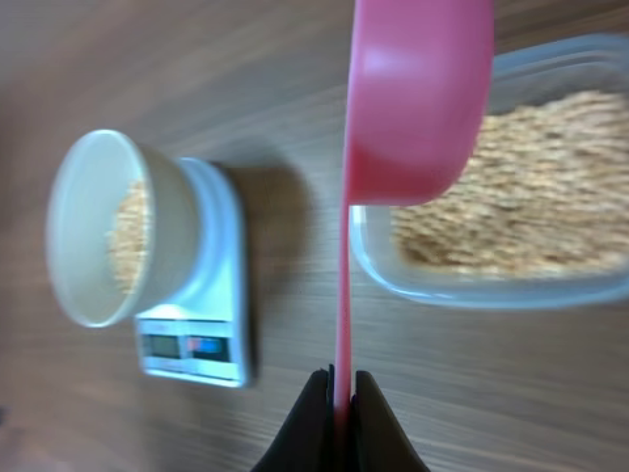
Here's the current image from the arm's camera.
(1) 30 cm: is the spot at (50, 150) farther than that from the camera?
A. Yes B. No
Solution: A. Yes
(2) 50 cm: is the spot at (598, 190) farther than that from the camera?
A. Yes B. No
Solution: B. No
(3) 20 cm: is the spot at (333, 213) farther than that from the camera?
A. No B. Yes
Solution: B. Yes
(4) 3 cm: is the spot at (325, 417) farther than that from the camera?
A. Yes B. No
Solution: A. Yes
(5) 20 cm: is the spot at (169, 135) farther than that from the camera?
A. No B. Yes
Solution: B. Yes
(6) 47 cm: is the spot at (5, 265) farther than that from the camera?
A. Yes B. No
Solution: A. Yes
